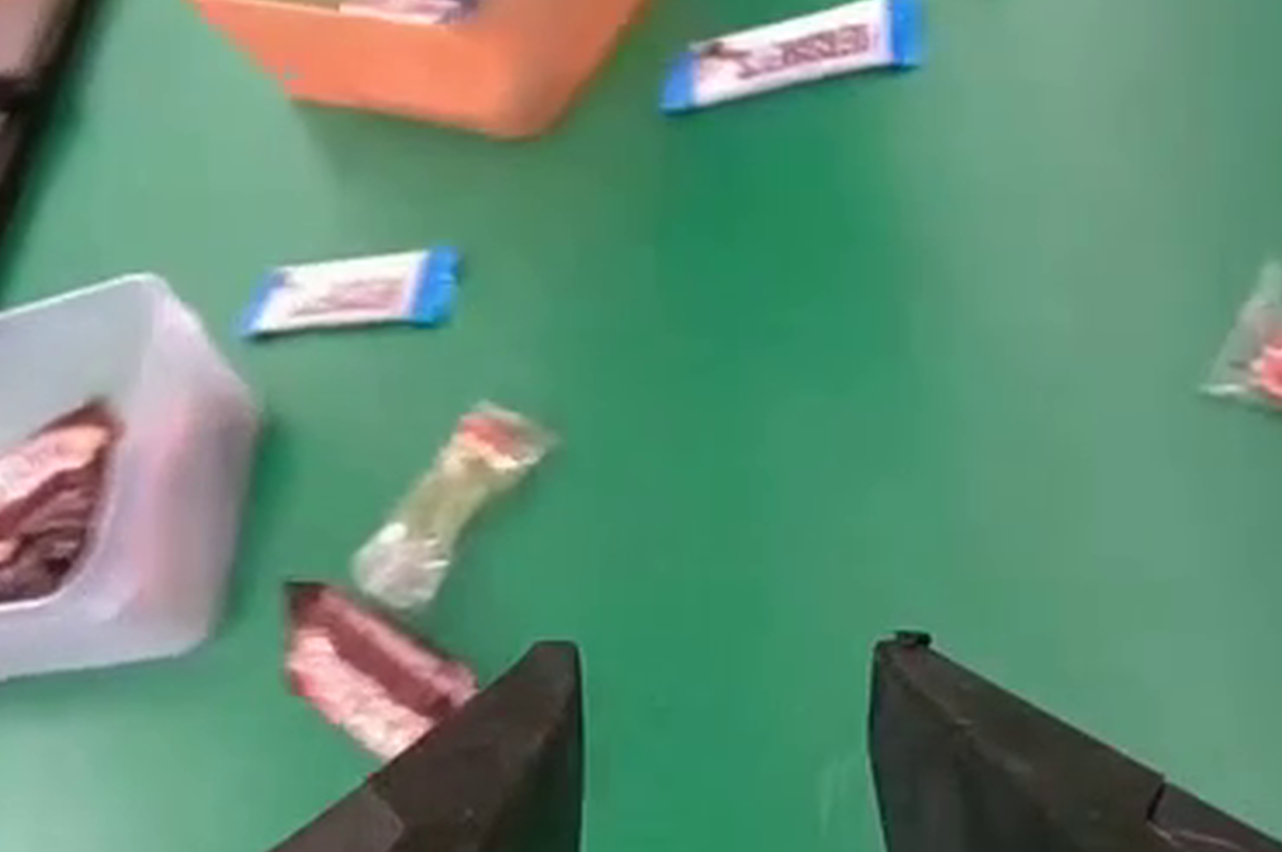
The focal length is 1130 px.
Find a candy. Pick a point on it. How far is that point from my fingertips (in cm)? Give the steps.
Where the fingertips would meet: pixel (730, 689), depth ≈ 11.0 cm
Candy: pixel (850, 36), depth ≈ 40.2 cm
Forward = object depth - fingertip depth = 40.2 - 11.0 = 29.2 cm
Right of the fingertips ≈ 7.0 cm
Down from the fingertips ≈ -18.3 cm
Total distance = √(forward² + right² + down²) = √(29.2² + 7.0² + (-18.3)²) = 35.2 cm
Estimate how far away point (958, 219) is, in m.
0.355
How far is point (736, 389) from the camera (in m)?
0.357
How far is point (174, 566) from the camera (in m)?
0.372
